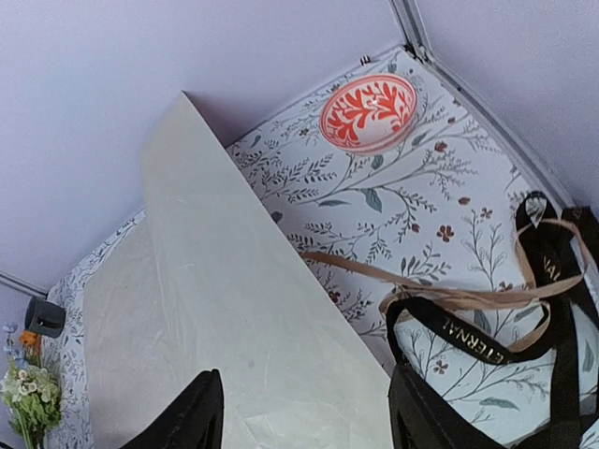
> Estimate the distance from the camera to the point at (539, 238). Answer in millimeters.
222 mm.
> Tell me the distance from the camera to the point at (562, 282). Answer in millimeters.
191 mm.
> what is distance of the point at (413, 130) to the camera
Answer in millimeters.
359 mm.
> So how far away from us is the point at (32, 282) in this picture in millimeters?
723 mm.
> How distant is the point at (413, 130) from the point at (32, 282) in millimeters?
1063 mm.
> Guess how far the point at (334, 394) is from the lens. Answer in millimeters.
211 mm.
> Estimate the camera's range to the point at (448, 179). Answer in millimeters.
308 mm.
